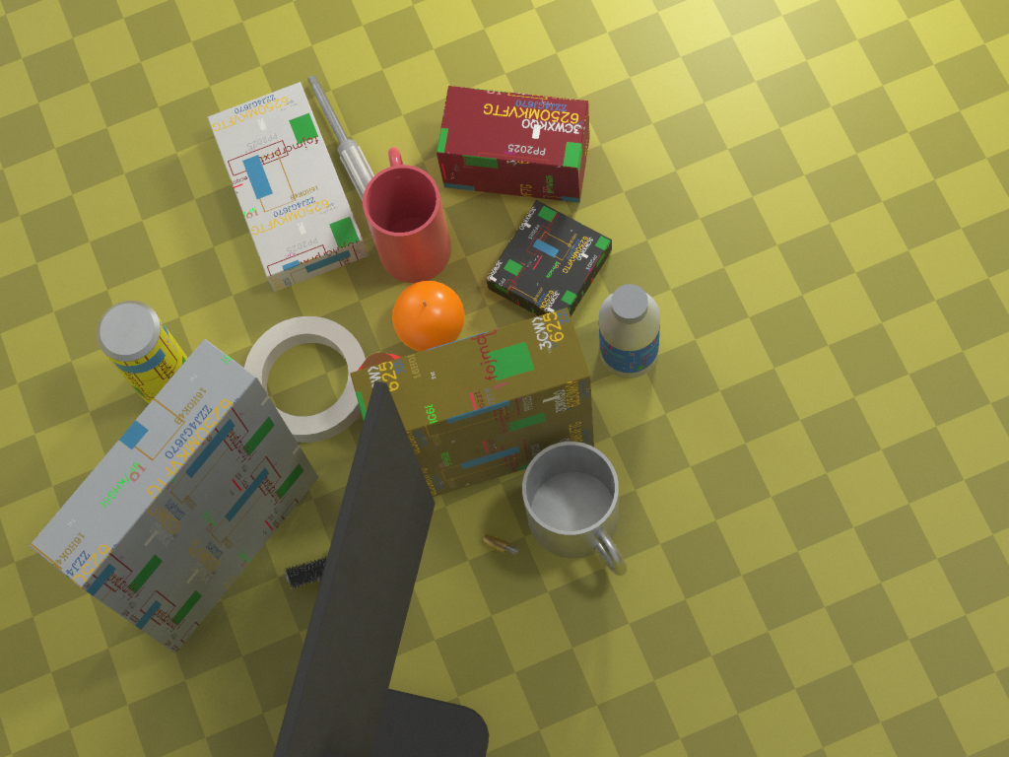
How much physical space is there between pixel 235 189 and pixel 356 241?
4.81 inches

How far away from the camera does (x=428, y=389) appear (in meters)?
1.35

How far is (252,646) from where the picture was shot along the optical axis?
4.931 feet

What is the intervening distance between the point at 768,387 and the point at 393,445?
1.454ft

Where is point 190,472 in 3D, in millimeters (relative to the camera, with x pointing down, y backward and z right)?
(68, -1286, -226)

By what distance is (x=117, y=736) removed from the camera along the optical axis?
4.876 ft

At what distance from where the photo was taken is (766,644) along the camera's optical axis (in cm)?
147.6

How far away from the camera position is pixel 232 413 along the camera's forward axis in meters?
1.28

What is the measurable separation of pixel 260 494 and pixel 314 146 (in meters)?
0.34

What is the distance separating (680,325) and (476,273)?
0.617 feet

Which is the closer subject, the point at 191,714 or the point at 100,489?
the point at 100,489

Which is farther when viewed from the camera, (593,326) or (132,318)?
(593,326)

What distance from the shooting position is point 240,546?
1480 millimetres

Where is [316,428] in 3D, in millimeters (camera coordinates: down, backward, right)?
(43, -1534, -162)

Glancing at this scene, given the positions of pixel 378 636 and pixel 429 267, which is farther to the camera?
pixel 429 267

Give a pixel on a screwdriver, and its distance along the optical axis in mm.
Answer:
(346, 146), 1622 mm

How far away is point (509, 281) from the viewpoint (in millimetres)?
1563

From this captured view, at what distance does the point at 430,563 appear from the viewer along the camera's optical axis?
1.52 meters
